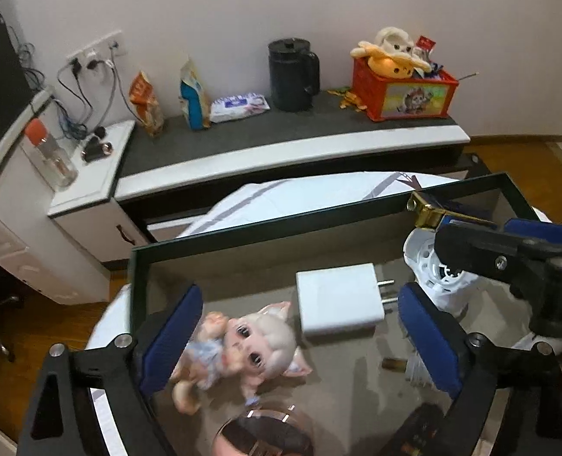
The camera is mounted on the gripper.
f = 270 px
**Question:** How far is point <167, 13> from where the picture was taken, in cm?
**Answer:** Approx. 56.1 cm.

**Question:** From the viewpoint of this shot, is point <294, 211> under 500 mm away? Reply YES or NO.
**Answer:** YES.

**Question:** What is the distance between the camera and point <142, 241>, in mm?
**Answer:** Approx. 852 mm.

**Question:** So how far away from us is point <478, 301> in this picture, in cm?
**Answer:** Approx. 15.6 cm.

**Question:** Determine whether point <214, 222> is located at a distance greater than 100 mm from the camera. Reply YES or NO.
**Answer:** YES.

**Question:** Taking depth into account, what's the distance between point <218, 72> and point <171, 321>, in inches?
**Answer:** Approx. 35.5 in.

